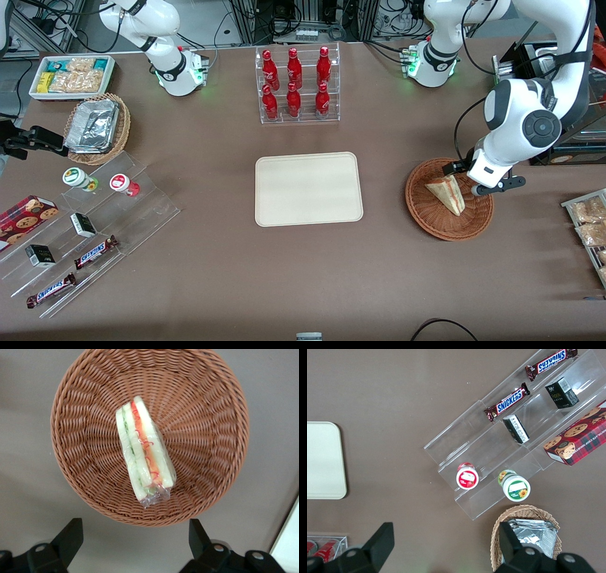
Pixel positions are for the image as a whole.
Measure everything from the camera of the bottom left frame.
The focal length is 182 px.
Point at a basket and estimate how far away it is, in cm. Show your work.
Position in the image: (210, 405)
Opposite edges: (51, 438), (248, 438)
Span in pixels = 248 − 51 = 197 px
Physical span ≈ 29.0 cm
Depth = focal length × physical span / span in pixels = 182 × 29.0 / 197 = 26.8 cm
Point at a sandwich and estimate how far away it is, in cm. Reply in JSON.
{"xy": [144, 458], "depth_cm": 22.2}
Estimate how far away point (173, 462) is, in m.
0.315
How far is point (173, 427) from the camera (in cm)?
29.6
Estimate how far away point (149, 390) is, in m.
0.286
